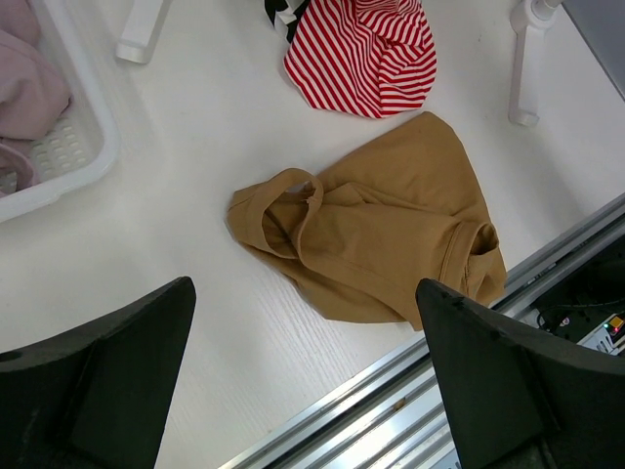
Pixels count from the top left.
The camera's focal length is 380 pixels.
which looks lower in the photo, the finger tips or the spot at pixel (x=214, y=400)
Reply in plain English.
The spot at pixel (x=214, y=400) is lower in the photo.
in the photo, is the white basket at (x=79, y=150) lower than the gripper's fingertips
No.
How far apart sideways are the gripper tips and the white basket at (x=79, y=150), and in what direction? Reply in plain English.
24.5 centimetres left or so.
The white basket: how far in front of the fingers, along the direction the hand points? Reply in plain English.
Still 24.1 centimetres.
